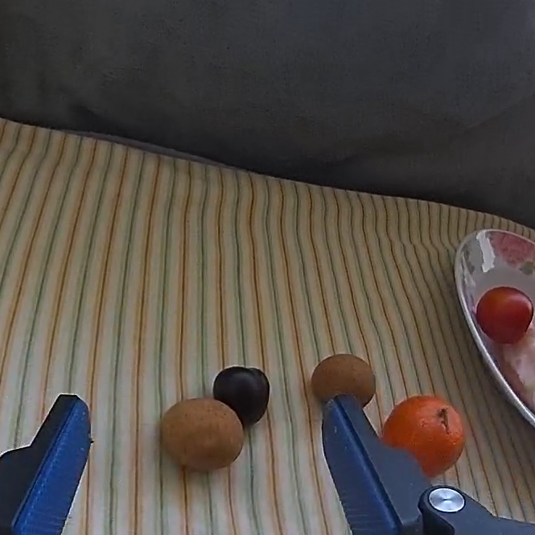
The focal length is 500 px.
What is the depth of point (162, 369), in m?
0.199
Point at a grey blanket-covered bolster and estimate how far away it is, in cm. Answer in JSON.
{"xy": [256, 8], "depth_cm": 22.4}
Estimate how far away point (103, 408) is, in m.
0.180
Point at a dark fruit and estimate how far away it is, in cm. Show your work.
Position in the image: (240, 391)
Opposite edges: (224, 370), (265, 412)
Apparent size = √((265 - 224)² + (412 - 370)²) = 59 px
Physical size ≈ 2.3 cm
Depth = focal length × physical size / apparent size = 500 × 2.3 / 59 = 19.5 cm
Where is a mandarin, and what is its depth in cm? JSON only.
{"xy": [423, 434], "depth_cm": 17.7}
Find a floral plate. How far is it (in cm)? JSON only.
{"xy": [477, 260], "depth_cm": 27.7}
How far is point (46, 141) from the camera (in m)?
0.258
